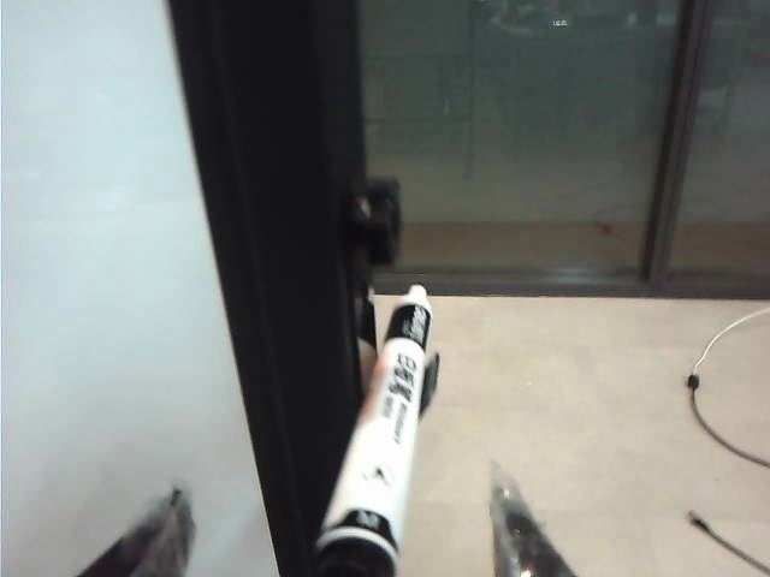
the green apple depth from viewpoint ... Can't see any green apple.
lateral gap from the jaws to the pen near (383, 439) ... Right 0.6 centimeters.
